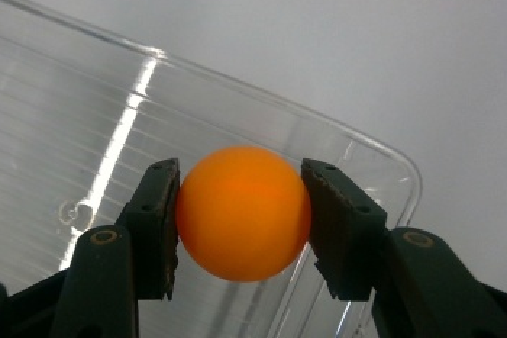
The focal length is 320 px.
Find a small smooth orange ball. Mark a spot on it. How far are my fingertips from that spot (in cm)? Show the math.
Where the fingertips would meet: pixel (239, 184), depth ≈ 11.4 cm
Small smooth orange ball: pixel (244, 203), depth ≈ 7.3 cm
Forward = object depth - fingertip depth = 7.3 - 11.4 = -4.1 cm
Right of the fingertips ≈ -0.2 cm
Down from the fingertips ≈ 0.2 cm
Distance = √(forward² + right² + down²) = √((-4.1)² + (-0.2)² + 0.2²) = 4.1 cm
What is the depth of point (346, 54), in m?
0.178
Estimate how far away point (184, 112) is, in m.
0.181
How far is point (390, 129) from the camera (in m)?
0.175
